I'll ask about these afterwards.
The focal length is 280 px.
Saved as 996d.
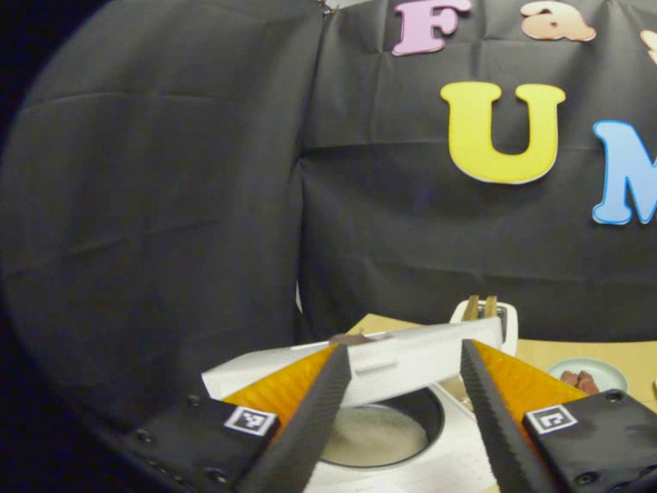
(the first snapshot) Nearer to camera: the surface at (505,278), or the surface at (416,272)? Should be the surface at (505,278).
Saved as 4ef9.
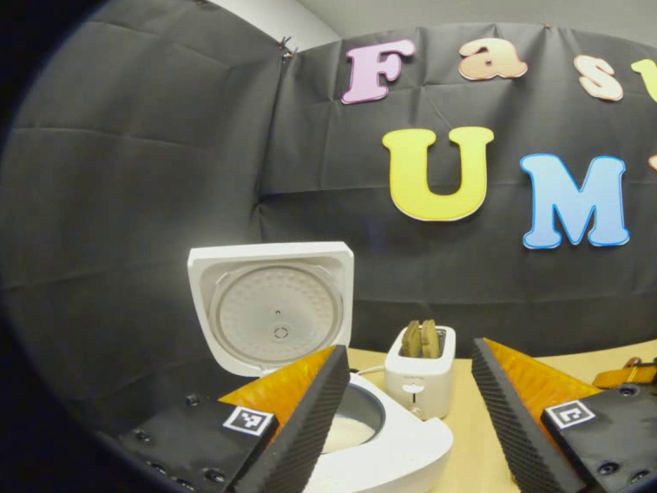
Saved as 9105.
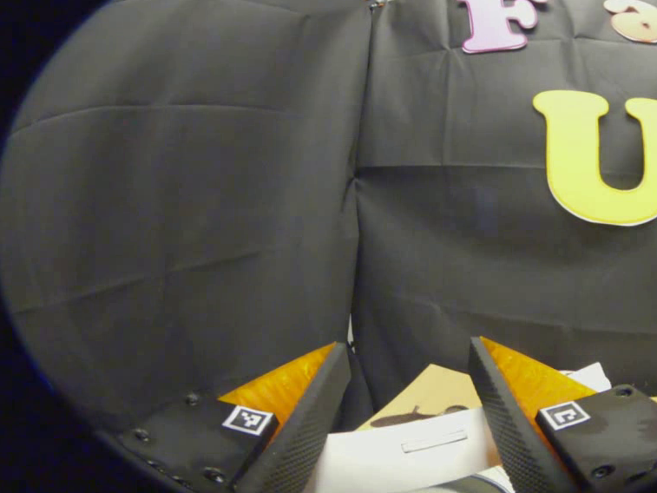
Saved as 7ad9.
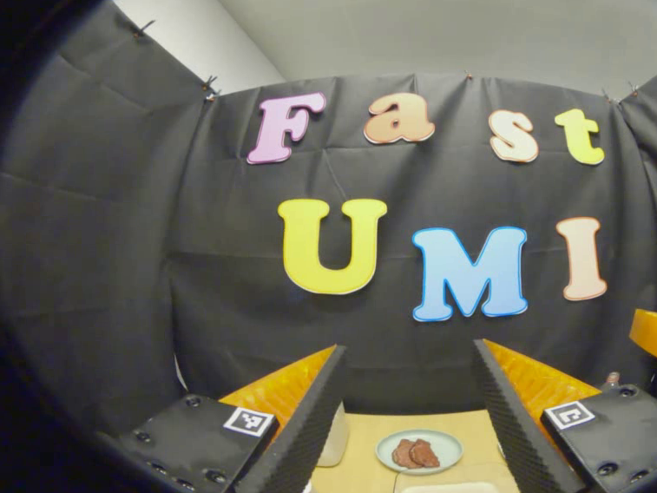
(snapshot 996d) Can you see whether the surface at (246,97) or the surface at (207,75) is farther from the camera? The surface at (246,97) lies farther out.
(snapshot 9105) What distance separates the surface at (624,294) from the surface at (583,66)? Approximately 0.621 m.
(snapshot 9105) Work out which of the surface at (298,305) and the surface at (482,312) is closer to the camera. It looks like the surface at (482,312) is nearer.
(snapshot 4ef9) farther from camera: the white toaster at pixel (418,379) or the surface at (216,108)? It's the surface at (216,108).
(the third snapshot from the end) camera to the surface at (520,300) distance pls Looks like 0.673 m.
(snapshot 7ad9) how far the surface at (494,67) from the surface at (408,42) My estimate is 0.895 m.
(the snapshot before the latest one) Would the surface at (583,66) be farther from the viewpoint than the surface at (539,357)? No
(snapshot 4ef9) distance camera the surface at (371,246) 0.900 m.
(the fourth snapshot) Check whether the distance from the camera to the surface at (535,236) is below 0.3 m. No
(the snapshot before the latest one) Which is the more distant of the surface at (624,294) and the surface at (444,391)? I'd go with the surface at (444,391).
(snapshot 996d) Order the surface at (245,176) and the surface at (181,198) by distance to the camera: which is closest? The surface at (181,198).
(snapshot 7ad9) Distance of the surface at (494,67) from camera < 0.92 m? No
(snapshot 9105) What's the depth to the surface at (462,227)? The surface at (462,227) sits about 0.610 m away.
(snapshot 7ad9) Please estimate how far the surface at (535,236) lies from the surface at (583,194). That's roughly 0.234 m.
